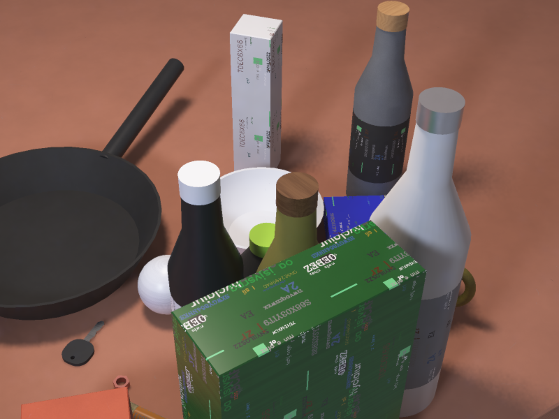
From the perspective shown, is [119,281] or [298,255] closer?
[298,255]

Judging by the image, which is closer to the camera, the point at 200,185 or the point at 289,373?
the point at 289,373

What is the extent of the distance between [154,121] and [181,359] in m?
0.557

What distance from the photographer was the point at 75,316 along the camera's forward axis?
0.777 metres

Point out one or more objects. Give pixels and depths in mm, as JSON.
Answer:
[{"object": "box", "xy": [256, 91], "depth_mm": 857}, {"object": "key", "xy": [81, 348], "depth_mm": 744}, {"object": "nut", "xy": [120, 380], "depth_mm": 719}, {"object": "bottle", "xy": [381, 108], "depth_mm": 807}]

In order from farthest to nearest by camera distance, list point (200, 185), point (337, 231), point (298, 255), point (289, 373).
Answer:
point (337, 231) > point (200, 185) > point (298, 255) > point (289, 373)

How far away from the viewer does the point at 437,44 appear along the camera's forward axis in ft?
3.850

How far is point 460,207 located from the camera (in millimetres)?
579

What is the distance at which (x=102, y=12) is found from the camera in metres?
1.233

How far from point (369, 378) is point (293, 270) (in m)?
0.105

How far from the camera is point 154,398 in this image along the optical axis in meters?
0.708

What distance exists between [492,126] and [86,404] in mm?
639

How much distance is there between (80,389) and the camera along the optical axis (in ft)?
2.344

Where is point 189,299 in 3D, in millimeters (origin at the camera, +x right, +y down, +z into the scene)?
(-70, 70, 624)

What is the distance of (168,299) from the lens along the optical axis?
0.746 meters

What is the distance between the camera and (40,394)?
27.96 inches

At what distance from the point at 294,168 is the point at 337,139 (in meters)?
0.079

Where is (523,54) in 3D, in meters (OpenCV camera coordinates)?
(0.348, -0.222, 1.156)
